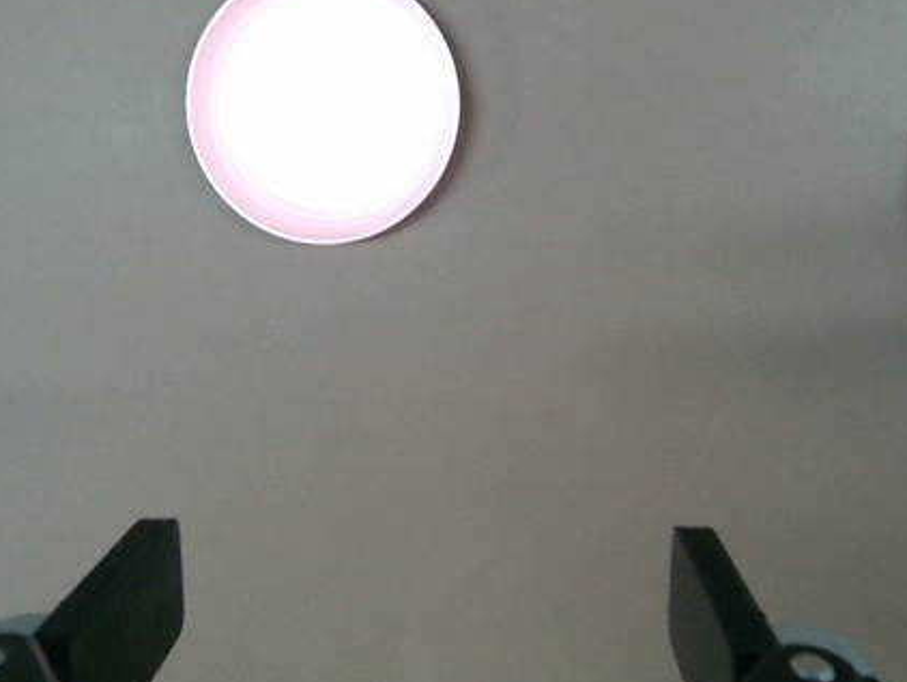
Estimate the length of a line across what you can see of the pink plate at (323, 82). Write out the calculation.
Physical size ≈ 19.8 cm
Opposite edges: (188, 103), (458, 103)
Size in pixels = 458 − 188 = 270 px
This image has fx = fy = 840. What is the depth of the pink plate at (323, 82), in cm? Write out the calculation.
Depth = focal length × physical size ÷ size in pixels = 840 × 19.8 ÷ 270 = 61.6 cm
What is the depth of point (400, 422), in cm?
63.8
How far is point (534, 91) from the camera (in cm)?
60.6
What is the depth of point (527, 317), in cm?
62.3
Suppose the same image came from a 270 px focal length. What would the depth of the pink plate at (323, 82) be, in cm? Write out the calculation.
Depth = focal length × physical size ÷ size in pixels = 270 × 19.8 ÷ 270 = 19.8 cm
